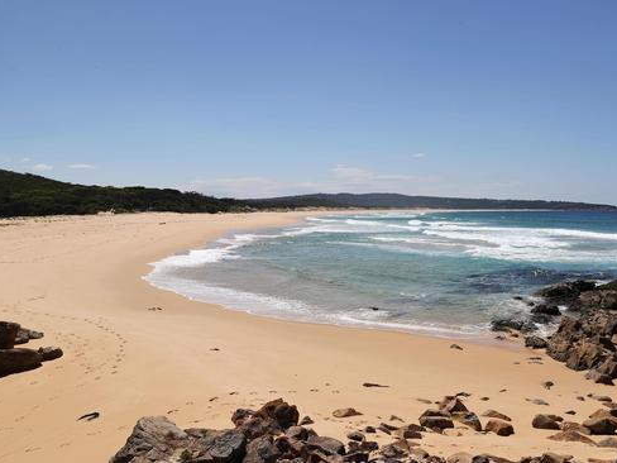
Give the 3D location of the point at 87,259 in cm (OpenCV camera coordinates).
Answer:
(-916, 119, 2372)

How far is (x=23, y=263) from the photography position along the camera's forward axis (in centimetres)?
2117

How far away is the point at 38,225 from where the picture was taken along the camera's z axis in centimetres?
3875

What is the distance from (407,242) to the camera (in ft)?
125

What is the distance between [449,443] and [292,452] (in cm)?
178

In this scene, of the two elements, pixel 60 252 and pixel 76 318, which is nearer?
pixel 76 318

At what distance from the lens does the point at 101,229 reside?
38.8 metres

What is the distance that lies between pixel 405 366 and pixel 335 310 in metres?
5.44

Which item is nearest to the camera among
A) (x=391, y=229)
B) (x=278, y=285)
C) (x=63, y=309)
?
(x=63, y=309)

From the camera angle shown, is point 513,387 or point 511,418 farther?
point 513,387

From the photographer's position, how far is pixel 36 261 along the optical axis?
22096mm

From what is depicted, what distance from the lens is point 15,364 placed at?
8782 millimetres

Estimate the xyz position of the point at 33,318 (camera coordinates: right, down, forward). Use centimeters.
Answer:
(-587, 186, 1227)

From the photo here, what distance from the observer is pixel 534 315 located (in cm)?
1462

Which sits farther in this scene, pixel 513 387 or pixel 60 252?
pixel 60 252

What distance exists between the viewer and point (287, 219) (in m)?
71.7

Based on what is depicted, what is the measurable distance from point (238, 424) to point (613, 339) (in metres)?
8.86

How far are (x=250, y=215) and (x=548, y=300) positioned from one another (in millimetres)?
62051

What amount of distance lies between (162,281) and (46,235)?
1666 centimetres

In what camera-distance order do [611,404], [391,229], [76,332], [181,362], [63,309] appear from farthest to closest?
1. [391,229]
2. [63,309]
3. [76,332]
4. [181,362]
5. [611,404]

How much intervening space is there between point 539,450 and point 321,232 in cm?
4331

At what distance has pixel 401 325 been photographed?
43.6 ft

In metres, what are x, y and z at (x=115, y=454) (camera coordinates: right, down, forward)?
(-1.79, 2.08, 5.29)
